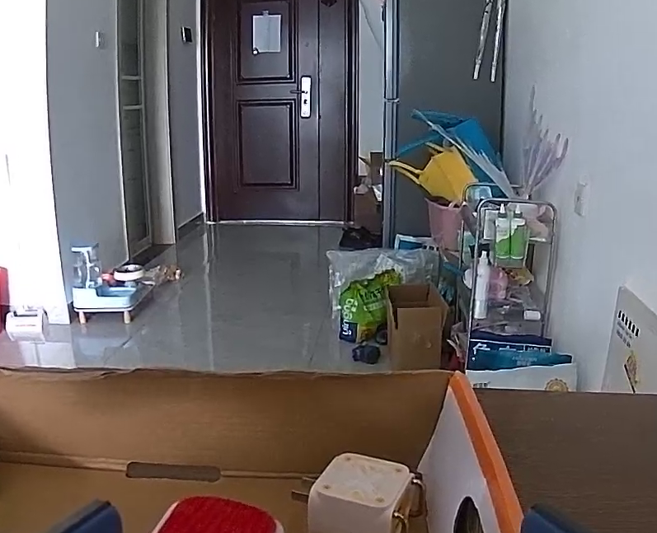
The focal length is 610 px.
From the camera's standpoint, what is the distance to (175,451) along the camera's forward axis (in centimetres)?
33.9

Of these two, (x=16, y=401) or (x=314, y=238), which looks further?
(x=314, y=238)

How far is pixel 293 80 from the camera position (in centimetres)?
447.0

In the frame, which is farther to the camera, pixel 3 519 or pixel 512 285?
pixel 512 285

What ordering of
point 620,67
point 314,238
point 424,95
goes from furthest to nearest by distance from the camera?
point 314,238
point 424,95
point 620,67

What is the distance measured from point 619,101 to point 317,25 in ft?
11.173

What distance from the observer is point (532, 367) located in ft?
4.963

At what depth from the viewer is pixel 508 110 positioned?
262.9cm

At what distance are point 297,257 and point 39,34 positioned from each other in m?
2.069

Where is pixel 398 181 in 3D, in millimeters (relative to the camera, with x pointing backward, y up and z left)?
(-2885, 405, -328)

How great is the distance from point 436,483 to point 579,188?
1.539 metres

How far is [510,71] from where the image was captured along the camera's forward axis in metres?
2.572

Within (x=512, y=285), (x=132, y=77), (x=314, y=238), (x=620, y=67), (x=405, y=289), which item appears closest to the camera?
(x=620, y=67)

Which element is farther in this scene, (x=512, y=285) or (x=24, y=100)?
(x=24, y=100)

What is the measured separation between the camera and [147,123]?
382.4 cm

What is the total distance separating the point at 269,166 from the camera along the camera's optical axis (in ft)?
15.268

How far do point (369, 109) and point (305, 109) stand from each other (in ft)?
1.559

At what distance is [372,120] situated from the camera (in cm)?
449.3

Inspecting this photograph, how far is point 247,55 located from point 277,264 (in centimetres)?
180.6

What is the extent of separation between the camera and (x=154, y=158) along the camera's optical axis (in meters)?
3.876

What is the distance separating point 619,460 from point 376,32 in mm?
4378

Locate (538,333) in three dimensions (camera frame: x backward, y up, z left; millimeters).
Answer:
(-1858, -198, -664)

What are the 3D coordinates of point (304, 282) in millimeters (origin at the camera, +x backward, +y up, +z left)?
(-3333, -84, 129)
